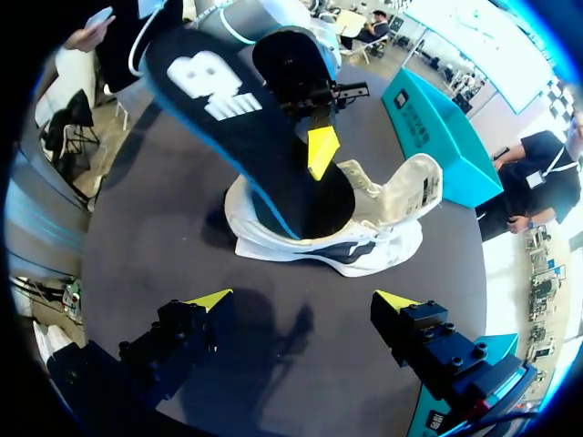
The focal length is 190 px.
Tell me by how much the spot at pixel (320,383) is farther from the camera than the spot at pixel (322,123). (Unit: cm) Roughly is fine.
approximately 6 cm

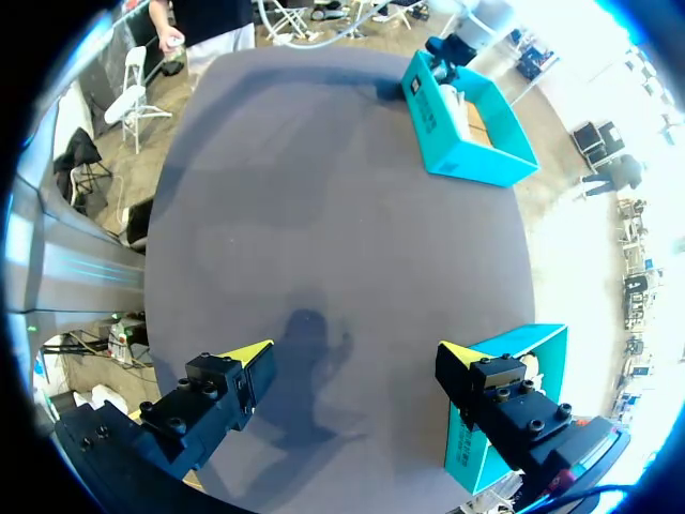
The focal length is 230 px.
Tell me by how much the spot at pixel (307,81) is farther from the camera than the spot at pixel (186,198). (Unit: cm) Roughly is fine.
approximately 11 cm

